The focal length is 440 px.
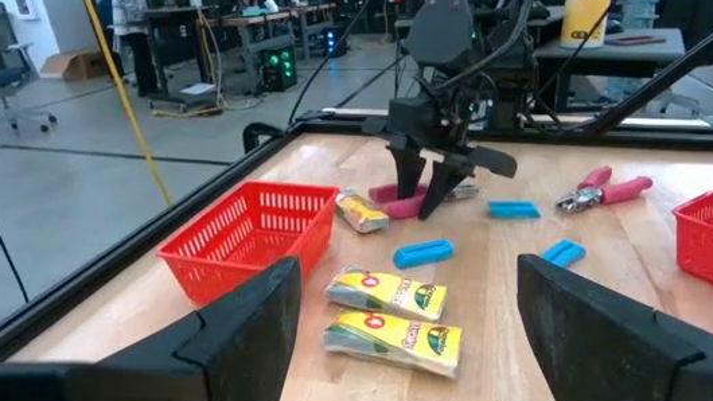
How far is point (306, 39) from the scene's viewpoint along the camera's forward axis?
4.82 m

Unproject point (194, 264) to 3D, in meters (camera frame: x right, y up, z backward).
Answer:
(-0.129, -0.051, -0.350)

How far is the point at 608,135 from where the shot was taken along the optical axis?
2.189 feet

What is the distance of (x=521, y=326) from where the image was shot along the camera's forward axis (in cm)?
33.4

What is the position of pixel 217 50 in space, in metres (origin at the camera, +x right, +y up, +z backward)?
(-1.382, 1.493, -4.329)

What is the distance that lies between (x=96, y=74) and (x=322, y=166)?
604.2 cm

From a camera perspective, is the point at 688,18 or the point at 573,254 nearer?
the point at 573,254

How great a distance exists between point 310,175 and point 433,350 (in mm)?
382

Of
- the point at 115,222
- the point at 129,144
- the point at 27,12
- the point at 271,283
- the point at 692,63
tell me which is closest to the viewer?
the point at 271,283

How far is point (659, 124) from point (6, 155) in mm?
4332

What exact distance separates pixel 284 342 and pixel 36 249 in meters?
2.60

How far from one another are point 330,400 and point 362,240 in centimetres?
20.1

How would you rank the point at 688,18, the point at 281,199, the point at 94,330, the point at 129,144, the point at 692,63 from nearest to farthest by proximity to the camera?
the point at 94,330 < the point at 281,199 < the point at 692,63 < the point at 688,18 < the point at 129,144

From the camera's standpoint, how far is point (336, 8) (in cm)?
476.1

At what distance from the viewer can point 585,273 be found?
15.28 inches

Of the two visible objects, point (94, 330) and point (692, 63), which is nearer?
point (94, 330)

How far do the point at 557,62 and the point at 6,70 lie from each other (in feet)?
16.57

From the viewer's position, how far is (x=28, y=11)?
4.87 meters

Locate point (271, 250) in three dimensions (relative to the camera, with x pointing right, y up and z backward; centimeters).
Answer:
(-8.8, -5.2, -45.3)

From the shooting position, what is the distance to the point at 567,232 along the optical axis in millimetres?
454

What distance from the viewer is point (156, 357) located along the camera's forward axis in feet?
0.20

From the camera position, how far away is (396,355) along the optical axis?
29.8 cm
